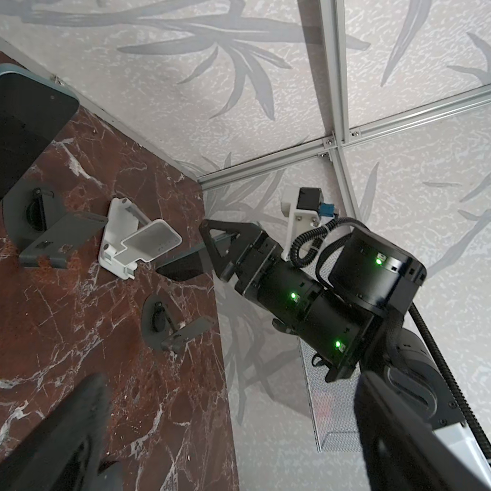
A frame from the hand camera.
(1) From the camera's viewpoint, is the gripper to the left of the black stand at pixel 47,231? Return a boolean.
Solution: False
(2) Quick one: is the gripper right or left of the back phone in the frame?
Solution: right
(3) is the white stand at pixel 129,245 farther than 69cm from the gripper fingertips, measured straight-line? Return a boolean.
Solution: False
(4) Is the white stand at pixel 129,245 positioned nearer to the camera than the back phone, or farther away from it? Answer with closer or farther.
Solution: farther
